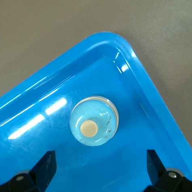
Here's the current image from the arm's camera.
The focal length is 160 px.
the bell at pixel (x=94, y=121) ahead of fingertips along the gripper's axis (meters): 0.017
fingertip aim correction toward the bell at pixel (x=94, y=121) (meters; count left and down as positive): (0.008, -0.030)
